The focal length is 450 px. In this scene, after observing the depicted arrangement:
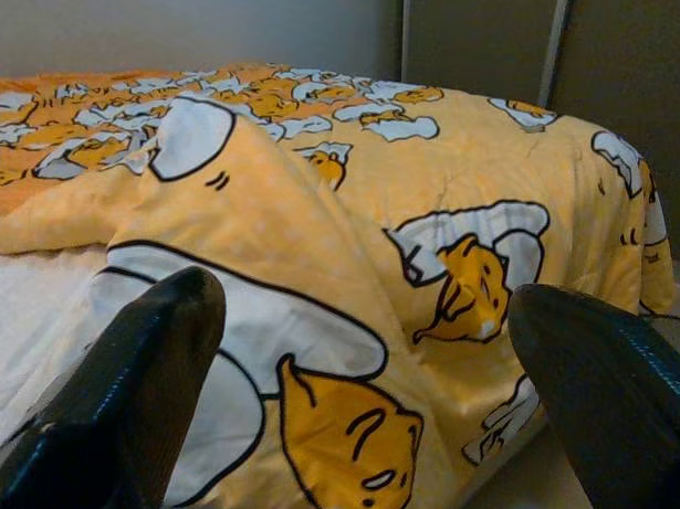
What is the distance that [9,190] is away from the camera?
22.73 inches

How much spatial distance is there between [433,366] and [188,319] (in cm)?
40.7

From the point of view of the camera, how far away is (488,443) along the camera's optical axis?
548mm

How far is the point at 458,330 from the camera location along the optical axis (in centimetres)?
43.1

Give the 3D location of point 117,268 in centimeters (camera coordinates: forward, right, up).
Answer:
(35.2, -17.5, -1.1)

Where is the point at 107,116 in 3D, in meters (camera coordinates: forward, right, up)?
(0.878, -0.457, 0.272)

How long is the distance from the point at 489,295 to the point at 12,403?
0.418 m

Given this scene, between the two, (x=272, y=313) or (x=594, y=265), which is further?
(x=594, y=265)

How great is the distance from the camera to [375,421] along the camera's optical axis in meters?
0.369

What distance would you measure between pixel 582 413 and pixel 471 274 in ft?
1.306

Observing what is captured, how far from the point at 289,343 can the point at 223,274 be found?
0.080m

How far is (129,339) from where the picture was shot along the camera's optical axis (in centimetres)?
6.8

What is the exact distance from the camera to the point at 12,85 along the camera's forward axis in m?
1.077

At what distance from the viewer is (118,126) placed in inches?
31.86

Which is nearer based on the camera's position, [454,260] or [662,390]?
[662,390]

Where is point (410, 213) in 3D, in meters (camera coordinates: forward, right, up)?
(0.478, 0.075, 0.043)

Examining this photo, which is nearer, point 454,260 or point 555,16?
point 454,260

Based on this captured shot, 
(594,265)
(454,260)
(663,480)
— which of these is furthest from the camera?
(594,265)

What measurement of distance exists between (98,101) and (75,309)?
0.817m

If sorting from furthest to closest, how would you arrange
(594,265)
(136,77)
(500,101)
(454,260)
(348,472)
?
1. (136,77)
2. (500,101)
3. (594,265)
4. (454,260)
5. (348,472)

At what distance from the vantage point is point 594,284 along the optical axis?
62.8 cm

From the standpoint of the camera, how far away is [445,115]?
0.739 m

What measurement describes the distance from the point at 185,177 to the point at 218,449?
0.235m
